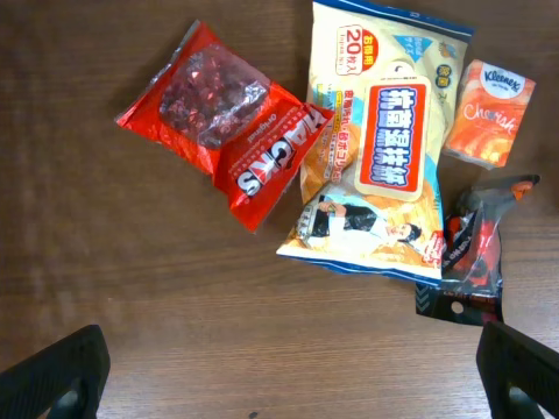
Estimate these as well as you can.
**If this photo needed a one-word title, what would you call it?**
Packets

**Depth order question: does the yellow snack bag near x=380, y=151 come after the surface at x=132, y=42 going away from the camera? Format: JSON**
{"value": false}

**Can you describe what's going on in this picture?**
Several colourful plastic packets lie on a brown wooden surface, seen from above. They are grouped toward the top and right, leaving much of the wood bare. Two dark gripper tips poke in at the lower corners.

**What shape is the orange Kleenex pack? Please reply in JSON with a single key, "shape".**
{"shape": "rectangular"}

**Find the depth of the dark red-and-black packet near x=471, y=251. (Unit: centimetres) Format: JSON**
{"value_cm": 28.9}

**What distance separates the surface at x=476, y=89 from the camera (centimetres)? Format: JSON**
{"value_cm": 29.5}

